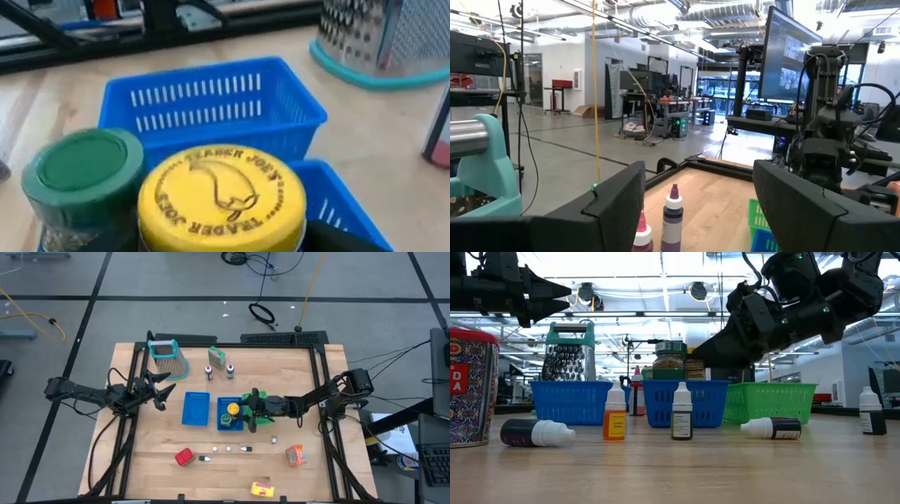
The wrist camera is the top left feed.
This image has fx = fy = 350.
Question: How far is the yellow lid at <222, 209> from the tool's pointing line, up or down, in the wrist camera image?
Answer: 13 millimetres up

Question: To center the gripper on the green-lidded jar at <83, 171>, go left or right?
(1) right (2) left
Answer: (2) left

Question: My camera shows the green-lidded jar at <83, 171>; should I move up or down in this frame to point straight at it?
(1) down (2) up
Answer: (2) up

